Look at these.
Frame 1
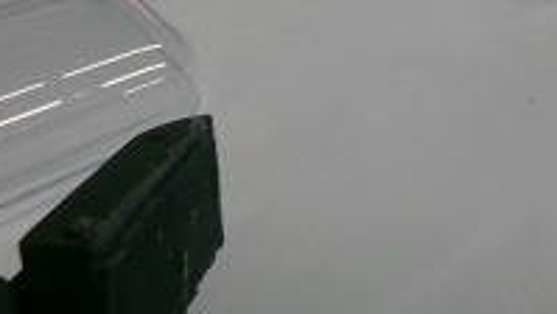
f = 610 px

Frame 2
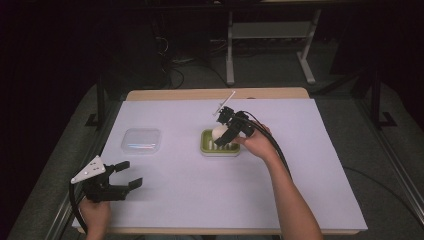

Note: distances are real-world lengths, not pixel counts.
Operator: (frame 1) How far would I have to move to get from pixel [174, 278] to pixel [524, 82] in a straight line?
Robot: 8.0 inches
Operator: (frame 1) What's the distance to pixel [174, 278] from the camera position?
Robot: 3.4 inches
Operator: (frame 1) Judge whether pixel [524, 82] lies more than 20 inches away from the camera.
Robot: No
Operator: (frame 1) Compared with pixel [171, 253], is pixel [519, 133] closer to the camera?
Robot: No
